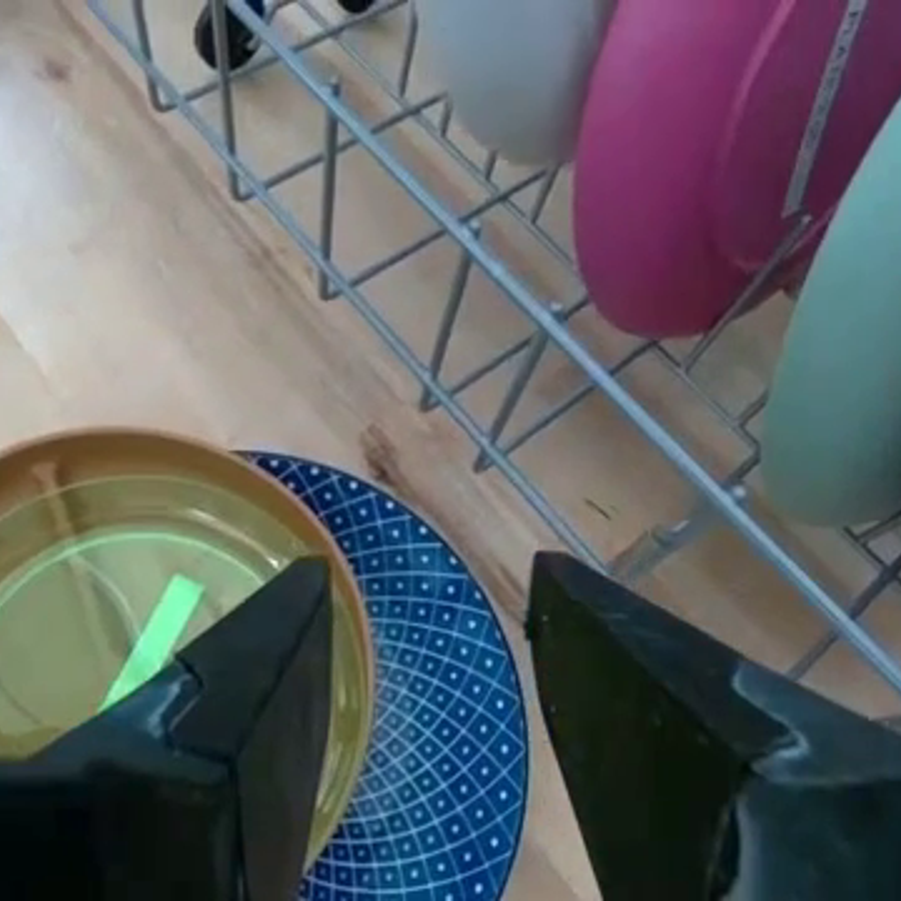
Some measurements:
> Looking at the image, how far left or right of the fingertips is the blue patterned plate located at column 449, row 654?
0.8 in right.
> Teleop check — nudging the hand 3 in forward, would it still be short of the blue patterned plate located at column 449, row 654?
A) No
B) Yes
B
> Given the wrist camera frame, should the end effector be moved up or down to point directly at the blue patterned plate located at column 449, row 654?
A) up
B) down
B
